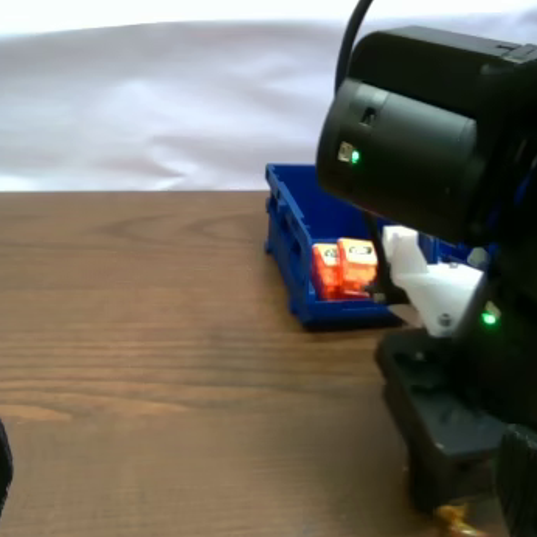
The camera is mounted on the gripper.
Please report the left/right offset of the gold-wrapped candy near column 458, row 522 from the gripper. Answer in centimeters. I need to move sideways to line up with the gold-wrapped candy near column 458, row 522, and the move is 10.5 cm right.
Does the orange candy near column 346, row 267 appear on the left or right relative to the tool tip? Relative to my fingers, the orange candy near column 346, row 267 is on my right.
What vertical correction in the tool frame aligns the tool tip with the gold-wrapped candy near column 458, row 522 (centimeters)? Looking through the wrist camera, the vertical separation between the gripper's forward line and the gold-wrapped candy near column 458, row 522 is 15.9 cm down.
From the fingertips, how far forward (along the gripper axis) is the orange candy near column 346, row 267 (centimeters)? Only counting the approach direction, the orange candy near column 346, row 267 is forward of the fingertip plane by 28.8 cm.
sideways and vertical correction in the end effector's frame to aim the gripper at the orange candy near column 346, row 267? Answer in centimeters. In the tool frame, pointing the fingers straight at the orange candy near column 346, row 267 calls for a shift of 6.4 cm right and 10.2 cm down.
